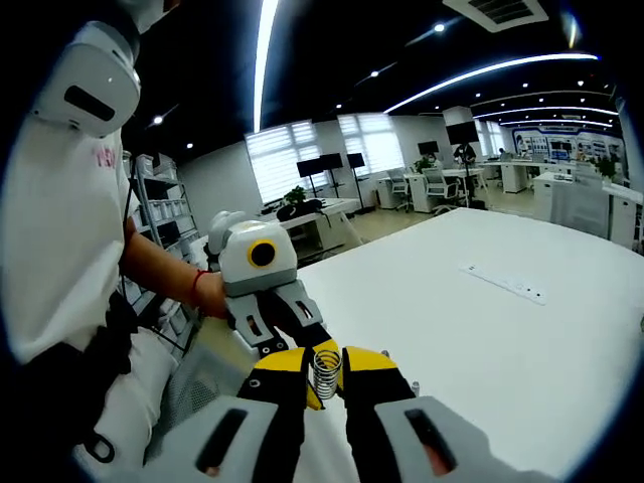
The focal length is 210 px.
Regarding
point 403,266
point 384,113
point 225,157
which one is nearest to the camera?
point 403,266

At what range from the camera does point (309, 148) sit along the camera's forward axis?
4503 millimetres

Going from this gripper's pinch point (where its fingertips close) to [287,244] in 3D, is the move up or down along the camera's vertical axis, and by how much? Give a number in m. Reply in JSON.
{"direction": "up", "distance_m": 0.067}

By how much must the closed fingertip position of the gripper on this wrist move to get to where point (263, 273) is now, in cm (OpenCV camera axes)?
(-6.5, -3.9, 7.2)

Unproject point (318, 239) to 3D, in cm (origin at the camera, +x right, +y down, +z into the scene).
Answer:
(-11.8, -14.2, 328.9)

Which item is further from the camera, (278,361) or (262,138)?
(262,138)

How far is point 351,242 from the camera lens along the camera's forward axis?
10.501ft

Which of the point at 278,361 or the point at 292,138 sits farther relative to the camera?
the point at 292,138

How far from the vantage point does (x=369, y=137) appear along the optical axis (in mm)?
4818

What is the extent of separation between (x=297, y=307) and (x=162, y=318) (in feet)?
6.772

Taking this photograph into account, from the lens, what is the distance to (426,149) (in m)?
5.018

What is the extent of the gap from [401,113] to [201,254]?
601.6cm

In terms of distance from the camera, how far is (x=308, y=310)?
0.197m

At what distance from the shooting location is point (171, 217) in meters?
2.147

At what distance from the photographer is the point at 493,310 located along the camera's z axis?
1.130ft

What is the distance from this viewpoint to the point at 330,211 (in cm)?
230.6

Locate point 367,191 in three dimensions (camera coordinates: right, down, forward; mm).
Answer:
(1030, -1422, 5045)

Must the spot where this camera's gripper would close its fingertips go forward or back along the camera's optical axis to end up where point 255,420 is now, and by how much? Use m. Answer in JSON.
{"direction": "back", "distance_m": 0.081}

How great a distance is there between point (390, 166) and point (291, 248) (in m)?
5.615

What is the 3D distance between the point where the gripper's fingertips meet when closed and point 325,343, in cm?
4.0

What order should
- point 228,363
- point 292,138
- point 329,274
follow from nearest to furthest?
point 228,363, point 329,274, point 292,138

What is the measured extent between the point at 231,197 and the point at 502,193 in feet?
20.890

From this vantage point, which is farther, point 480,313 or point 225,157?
point 225,157

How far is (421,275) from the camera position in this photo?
0.581 m

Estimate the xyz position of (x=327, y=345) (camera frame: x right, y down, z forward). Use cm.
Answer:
(0.1, 7.8, 16.0)

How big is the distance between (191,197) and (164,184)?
1.877 m

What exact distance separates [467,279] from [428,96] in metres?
5.618
